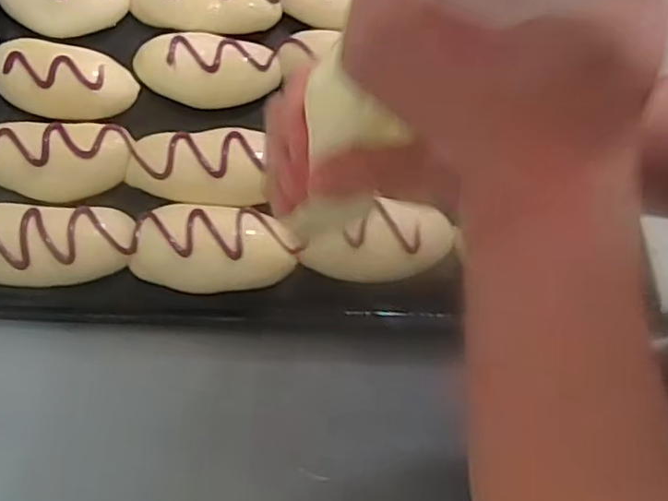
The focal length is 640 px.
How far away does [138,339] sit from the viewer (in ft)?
1.807

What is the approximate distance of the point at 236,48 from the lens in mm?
593

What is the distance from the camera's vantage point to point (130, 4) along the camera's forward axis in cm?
60.2

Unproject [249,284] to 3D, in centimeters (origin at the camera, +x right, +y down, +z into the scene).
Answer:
(-7.5, 2.7, 55.6)

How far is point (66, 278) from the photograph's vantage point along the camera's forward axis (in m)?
0.512

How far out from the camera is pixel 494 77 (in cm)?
20.3

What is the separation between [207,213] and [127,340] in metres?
0.132

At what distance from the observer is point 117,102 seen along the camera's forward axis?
56.4cm

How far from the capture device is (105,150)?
0.539 m

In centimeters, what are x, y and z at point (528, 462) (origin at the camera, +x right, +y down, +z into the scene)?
(6.1, 7.0, 25.6)

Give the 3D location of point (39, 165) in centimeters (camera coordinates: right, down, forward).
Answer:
(-25.5, -7.3, 51.3)

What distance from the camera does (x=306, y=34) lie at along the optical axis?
24.74 inches

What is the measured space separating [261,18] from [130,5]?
0.445 ft

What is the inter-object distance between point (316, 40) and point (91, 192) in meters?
0.266

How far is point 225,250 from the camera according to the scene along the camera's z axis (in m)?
0.531
